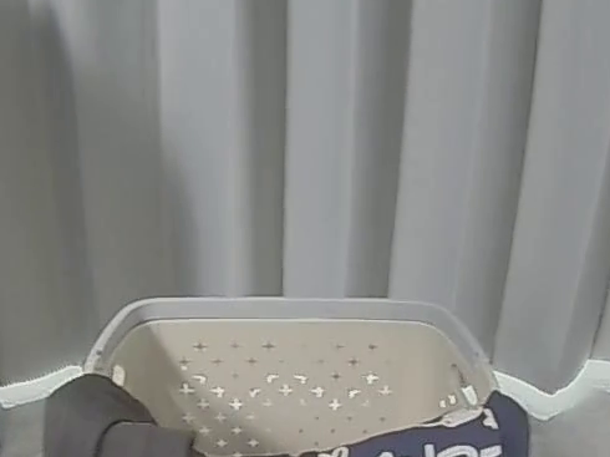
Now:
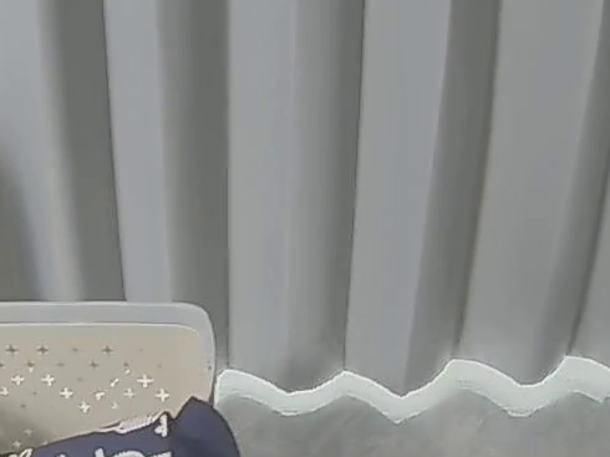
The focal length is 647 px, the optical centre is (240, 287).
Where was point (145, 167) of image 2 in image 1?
[325, 164]
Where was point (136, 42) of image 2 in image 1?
[326, 38]
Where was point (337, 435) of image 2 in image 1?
hidden
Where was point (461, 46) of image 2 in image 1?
out of view
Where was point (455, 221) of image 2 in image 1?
out of view
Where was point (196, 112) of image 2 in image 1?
[380, 111]
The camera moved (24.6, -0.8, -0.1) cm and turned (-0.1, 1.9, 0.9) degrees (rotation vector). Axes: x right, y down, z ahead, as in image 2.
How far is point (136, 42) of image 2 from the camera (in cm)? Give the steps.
Match in image 1: (326, 38)
Lens distortion: too large to triangulate
Estimated depth ≈ 92.0 cm
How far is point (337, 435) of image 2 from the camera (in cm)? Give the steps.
Match in image 1: hidden, so can't triangulate
Estimated depth ≈ 108.6 cm
